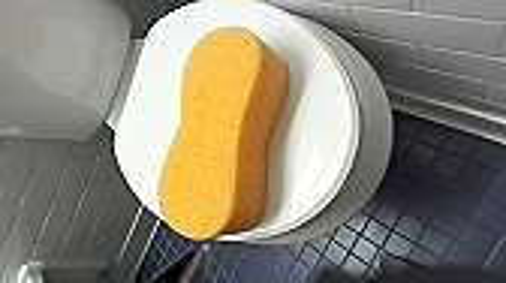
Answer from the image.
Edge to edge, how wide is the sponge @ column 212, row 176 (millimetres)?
Approximately 100 millimetres

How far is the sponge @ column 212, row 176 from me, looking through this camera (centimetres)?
Approximately 27 centimetres

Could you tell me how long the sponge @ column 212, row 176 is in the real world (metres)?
Approximately 0.22 metres

